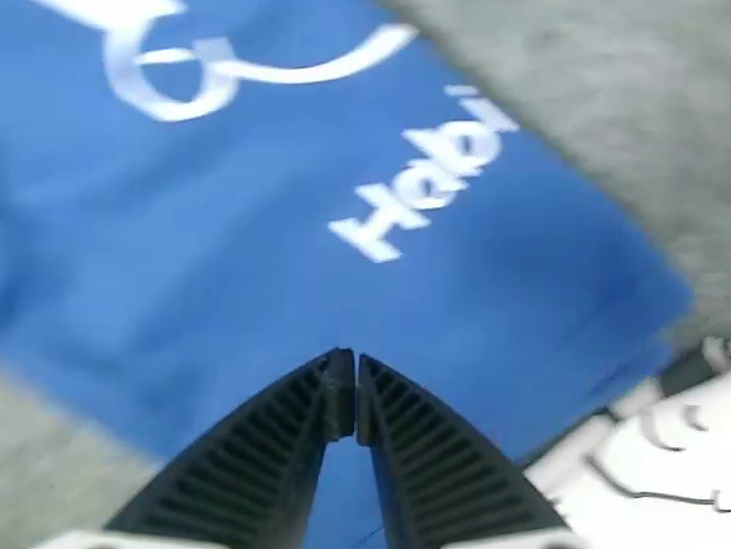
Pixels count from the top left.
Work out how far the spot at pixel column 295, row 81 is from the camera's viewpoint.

The spot at pixel column 295, row 81 sits about 15.8cm away.

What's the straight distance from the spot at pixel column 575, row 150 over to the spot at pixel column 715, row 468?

Straight line: 12.0cm.

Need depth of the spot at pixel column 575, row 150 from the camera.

Around 16.5cm.

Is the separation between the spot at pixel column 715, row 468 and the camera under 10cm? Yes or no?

No.

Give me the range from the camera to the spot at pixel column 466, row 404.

19.7cm or so.

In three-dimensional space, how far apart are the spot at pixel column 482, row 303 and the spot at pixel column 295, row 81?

It's about 8.7cm.

